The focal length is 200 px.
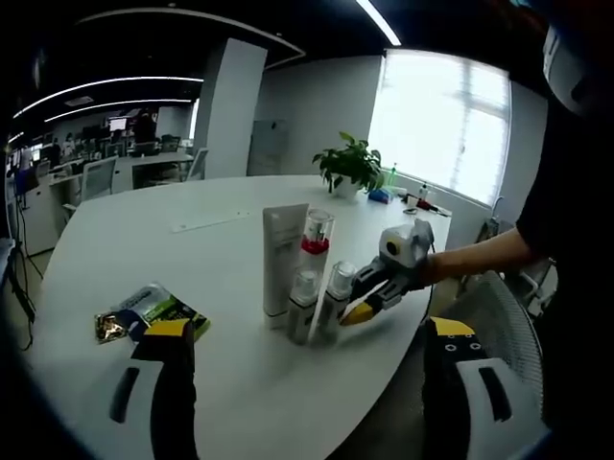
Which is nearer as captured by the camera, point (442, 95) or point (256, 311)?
point (256, 311)

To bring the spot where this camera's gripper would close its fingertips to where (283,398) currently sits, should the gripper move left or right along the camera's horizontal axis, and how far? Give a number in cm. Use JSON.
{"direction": "left", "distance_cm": 3.0}

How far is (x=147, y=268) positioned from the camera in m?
0.316

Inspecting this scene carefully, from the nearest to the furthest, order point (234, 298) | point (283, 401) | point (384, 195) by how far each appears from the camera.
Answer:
1. point (283, 401)
2. point (234, 298)
3. point (384, 195)

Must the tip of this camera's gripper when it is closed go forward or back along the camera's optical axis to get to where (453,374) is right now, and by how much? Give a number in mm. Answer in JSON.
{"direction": "back", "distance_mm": 80}

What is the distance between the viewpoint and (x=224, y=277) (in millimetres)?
361

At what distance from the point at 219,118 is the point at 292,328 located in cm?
304.0

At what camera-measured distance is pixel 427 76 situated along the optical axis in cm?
165.9

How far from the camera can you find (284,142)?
10.881 ft

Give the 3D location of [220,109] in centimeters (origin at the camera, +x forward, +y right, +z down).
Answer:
(232.4, -129.7, -171.4)

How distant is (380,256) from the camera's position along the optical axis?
332 millimetres

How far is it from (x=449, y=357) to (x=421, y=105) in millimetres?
2706

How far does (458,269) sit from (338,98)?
301.4 cm

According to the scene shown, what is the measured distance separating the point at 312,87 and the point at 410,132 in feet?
5.871

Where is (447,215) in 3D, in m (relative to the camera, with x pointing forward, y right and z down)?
(1.314, 1.064, -0.110)

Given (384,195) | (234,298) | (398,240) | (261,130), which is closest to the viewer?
(398,240)

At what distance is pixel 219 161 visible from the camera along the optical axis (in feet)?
8.883

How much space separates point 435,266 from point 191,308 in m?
0.413

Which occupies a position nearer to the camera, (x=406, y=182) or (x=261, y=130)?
(x=406, y=182)

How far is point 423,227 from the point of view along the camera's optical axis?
27.9 cm

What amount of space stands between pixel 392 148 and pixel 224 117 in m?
2.369

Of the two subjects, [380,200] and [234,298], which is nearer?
[234,298]

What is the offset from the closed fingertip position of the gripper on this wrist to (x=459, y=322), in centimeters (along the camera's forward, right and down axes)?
(-4.8, 8.0, -0.2)

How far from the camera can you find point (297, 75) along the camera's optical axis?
9.345 feet

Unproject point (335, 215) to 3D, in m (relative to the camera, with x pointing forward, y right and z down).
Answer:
(0.812, 0.099, -0.057)

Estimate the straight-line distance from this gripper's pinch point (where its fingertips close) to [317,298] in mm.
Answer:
118

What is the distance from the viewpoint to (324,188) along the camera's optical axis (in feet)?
4.182
